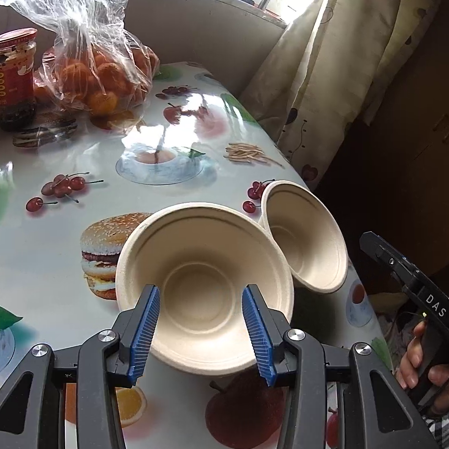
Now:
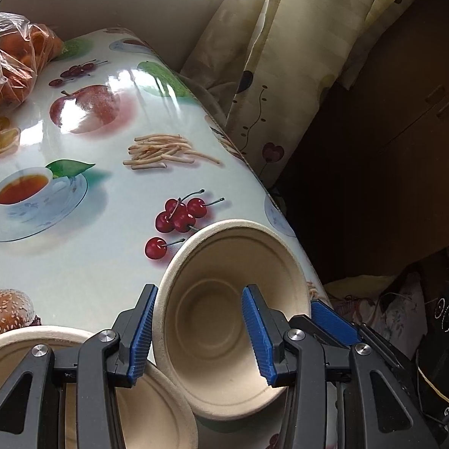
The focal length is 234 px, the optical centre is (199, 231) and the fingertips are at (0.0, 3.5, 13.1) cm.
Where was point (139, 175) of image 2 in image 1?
[234, 165]
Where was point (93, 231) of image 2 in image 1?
[209, 190]
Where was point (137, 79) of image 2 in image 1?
[222, 104]
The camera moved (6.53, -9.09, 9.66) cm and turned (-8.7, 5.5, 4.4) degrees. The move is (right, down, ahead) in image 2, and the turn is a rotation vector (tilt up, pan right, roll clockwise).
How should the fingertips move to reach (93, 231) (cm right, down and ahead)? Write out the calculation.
Same point in image 1: (209, 190)
Lens distortion: too large to triangulate
Depth by eye ~ 17.2 cm
Right of the camera ~ -8.4 cm
Down from the camera ~ 0.0 cm
Offset = (right, down, depth) - fingertips = (-8.4, 0.0, 17.2) - (0.0, 3.5, 13.1) = (-8.4, -3.5, 4.1) cm
Between the fingers? no
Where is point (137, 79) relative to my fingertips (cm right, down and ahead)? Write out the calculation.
Same point in image 1: (222, 104)
Lens distortion: too large to triangulate
Depth by eye ~ 24.6 cm
Right of the camera ~ -7.9 cm
Down from the camera ~ -19.5 cm
Offset = (right, down, depth) - fingertips = (-7.9, -19.5, 24.6) - (0.0, 3.5, 13.1) = (-7.9, -23.0, 11.5) cm
Between the fingers? no
